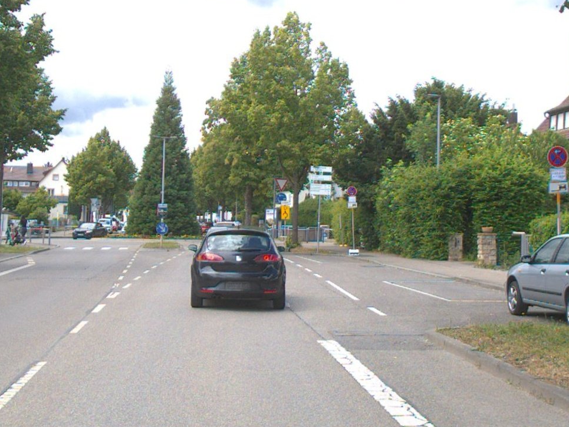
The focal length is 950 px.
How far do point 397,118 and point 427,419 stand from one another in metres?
39.9

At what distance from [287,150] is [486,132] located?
363 inches

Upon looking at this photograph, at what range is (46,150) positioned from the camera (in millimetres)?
46162

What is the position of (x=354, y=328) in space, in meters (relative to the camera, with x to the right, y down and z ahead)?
(1.02, 1.62, 14.19)

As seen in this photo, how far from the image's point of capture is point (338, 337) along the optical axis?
13123mm

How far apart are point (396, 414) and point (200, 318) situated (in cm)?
795

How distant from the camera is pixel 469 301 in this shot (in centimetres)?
1929

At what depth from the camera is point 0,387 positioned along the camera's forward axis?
28.4ft

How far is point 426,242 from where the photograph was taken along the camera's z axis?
37.3m

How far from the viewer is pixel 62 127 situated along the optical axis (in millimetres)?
46573

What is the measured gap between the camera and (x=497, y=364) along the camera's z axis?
33.5ft

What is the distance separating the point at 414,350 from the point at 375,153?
35.3 m

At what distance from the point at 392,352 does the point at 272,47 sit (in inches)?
1460

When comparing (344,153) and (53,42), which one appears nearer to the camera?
(53,42)

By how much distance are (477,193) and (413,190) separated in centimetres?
285

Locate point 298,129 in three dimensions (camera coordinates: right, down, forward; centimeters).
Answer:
(71, -404, 4826)

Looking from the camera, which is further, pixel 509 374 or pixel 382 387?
pixel 509 374

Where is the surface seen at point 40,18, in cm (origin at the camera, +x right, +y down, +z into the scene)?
(-791, -603, 3051)

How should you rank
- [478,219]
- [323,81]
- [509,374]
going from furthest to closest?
1. [323,81]
2. [478,219]
3. [509,374]

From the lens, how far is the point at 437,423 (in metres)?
7.45

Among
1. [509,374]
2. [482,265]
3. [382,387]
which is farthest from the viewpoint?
[482,265]

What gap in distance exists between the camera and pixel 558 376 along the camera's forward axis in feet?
30.0

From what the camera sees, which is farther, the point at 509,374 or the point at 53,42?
the point at 53,42
